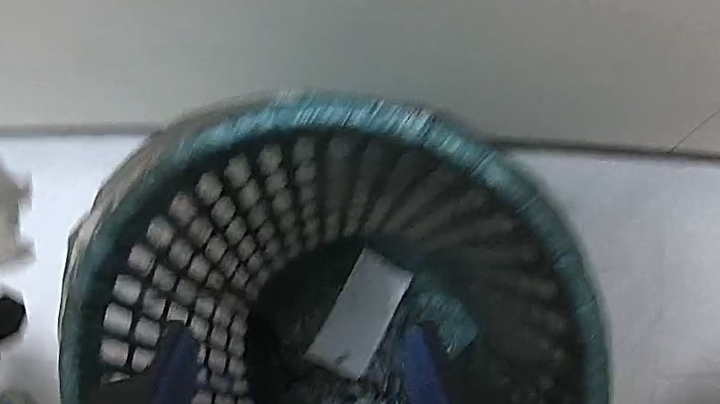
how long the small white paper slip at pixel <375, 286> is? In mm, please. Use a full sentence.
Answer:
From one end to the other, the small white paper slip at pixel <375, 286> is roughly 107 mm.
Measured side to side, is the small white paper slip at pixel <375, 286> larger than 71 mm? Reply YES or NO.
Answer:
NO.
